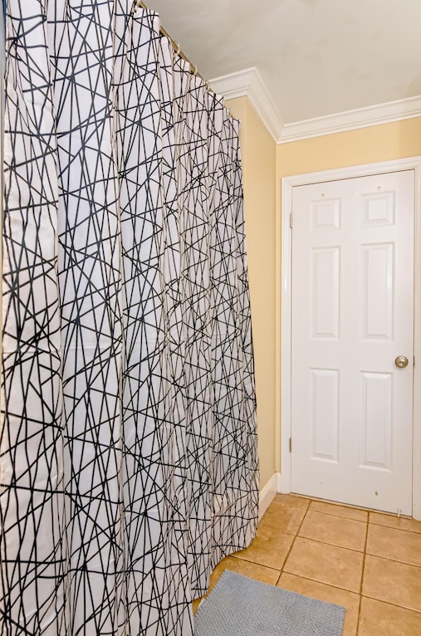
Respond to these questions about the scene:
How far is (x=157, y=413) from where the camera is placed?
1193 millimetres

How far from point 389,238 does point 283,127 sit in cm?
102

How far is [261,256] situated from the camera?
7.79ft

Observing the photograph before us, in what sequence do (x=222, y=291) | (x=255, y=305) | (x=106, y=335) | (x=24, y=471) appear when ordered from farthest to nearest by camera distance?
1. (x=255, y=305)
2. (x=222, y=291)
3. (x=106, y=335)
4. (x=24, y=471)

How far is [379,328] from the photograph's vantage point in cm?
241

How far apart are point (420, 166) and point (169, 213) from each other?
1765 mm

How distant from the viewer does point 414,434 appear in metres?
2.31

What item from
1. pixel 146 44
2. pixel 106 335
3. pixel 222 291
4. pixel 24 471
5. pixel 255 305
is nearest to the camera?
pixel 24 471

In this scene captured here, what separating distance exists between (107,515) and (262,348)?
5.18 feet

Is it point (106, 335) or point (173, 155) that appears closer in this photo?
point (106, 335)

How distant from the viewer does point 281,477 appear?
8.57 feet

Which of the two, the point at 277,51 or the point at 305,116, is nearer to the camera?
the point at 277,51

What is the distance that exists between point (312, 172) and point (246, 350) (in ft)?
4.52

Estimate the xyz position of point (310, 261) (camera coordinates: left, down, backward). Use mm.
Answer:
(-660, -374, -2589)

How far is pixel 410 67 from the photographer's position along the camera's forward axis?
2042 millimetres

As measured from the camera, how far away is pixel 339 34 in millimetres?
1800

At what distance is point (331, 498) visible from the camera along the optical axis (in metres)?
2.49

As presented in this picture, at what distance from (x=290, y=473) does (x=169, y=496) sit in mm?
1560

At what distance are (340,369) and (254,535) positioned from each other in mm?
1153

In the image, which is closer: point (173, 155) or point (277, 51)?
point (173, 155)

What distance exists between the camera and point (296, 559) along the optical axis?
188cm

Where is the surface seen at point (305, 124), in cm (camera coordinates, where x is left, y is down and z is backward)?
(-62, -125, -257)

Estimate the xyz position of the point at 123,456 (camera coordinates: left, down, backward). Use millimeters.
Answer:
(264, 419, -1116)
